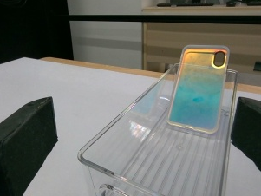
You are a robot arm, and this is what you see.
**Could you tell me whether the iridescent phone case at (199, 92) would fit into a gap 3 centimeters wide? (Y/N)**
N

